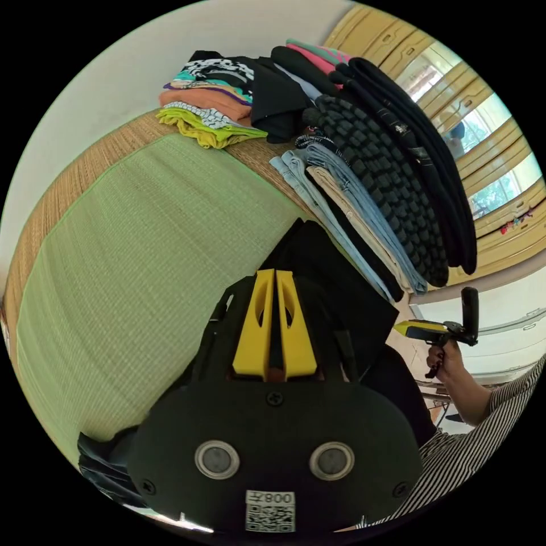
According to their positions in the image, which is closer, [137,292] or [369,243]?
[137,292]

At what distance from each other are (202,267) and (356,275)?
328 mm

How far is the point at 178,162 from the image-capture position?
0.286 m

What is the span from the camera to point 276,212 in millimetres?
339

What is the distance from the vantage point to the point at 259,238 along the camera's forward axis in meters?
0.311

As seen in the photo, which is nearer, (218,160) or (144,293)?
(144,293)

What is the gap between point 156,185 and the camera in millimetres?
258

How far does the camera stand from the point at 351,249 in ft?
1.186

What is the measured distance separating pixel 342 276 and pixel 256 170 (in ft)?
1.099

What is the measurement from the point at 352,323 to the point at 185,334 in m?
0.329

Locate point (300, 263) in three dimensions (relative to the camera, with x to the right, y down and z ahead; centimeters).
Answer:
(4.7, -3.0, 31.3)

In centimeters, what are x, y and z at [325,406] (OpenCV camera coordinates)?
(1.7, 4.5, 4.4)

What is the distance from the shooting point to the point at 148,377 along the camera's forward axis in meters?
0.187

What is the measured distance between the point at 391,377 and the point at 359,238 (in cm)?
34.0

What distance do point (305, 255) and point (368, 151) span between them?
234mm

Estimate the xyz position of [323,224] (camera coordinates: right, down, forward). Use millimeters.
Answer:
(115, -134, 374)

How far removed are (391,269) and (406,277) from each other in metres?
0.044

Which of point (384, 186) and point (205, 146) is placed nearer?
point (384, 186)

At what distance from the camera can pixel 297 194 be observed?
372 mm

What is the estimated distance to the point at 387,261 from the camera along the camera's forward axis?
320 mm

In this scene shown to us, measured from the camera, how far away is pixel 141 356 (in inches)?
7.55
